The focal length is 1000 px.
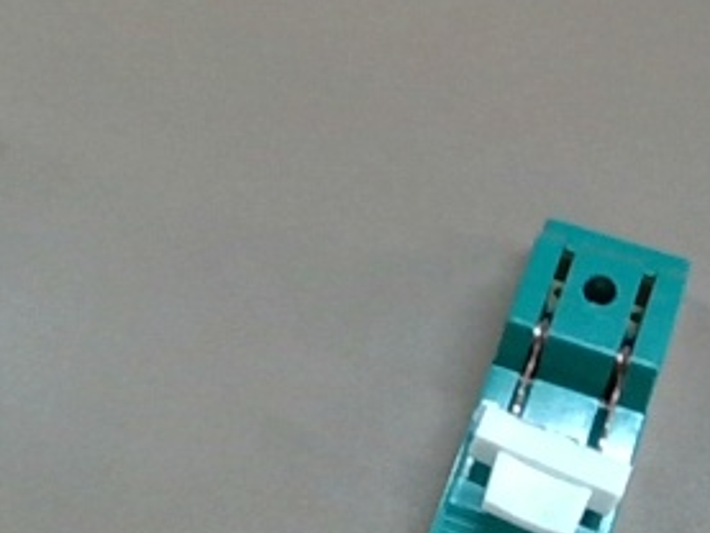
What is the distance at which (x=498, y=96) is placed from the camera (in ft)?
1.102

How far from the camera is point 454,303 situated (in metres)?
0.306

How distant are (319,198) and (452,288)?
0.177 ft

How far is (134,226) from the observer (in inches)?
12.97

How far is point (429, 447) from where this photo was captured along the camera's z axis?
0.288 meters

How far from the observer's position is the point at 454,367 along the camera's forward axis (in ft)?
0.974

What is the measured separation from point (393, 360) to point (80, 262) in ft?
0.355

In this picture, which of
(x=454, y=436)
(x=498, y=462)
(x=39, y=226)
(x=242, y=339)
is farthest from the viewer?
(x=39, y=226)

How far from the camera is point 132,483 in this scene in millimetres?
293

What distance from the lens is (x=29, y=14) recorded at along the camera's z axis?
372mm

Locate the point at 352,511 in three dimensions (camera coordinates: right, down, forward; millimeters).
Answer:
(-1, 70, 282)

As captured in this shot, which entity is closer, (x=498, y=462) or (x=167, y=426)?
(x=498, y=462)

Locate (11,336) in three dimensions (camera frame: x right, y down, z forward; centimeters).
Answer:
(-10.9, 2.2, 31.7)

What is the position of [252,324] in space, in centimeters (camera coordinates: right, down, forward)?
(-3.2, 1.8, 31.0)

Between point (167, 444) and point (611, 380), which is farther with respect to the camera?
point (167, 444)

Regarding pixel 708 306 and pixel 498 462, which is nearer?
pixel 498 462

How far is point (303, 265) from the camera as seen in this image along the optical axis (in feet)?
1.039

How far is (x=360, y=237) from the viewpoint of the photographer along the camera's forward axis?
0.319 meters

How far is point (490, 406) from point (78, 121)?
18.6cm

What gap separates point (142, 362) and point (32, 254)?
0.056m

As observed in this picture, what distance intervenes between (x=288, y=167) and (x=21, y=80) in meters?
0.107

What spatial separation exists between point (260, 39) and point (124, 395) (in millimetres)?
136

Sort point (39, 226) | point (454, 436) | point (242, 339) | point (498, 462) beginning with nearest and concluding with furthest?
point (498, 462), point (454, 436), point (242, 339), point (39, 226)
